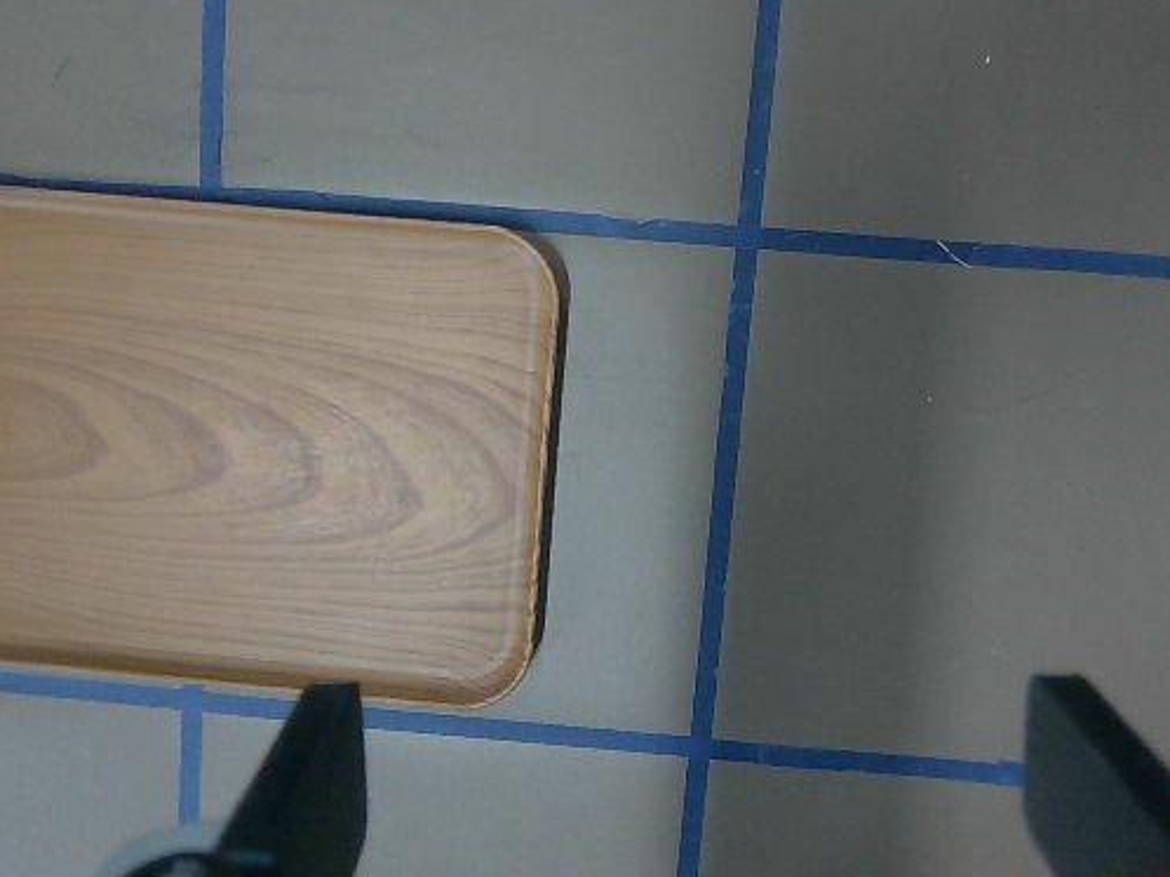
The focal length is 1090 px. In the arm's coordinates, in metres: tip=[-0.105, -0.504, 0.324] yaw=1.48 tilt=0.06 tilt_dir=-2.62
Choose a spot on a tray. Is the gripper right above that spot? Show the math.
Tray: pixel (203, 440)
Going straight down, the gripper lands at: (661, 395)
Gap right in the picture ≈ -0.212 m
Gap up in the picture ≈ -0.018 m
Picture right, in the arm's axes = (cos(yaw), sin(yaw)) = (cos(1.48), sin(1.48)) = (0.091, 0.996)
Picture up, in the arm's axes = (-sin(yaw), cos(yaw)) = (-0.996, 0.091)
Move = gap right * picture right + gap up * picture up = -0.212 * (0.091, 0.996) + (-0.018) * (-0.996, 0.091) = (-0.001, -0.213) m
New position = tip + move = (-0.105, -0.504) + (-0.001, -0.213) = (-0.106, -0.717) m
Distance to move = sqrt((-0.001)^2 + (-0.213)^2) = 0.213 m
Lined up (within 0.02 m)? 0.213 >= 0.02, so no
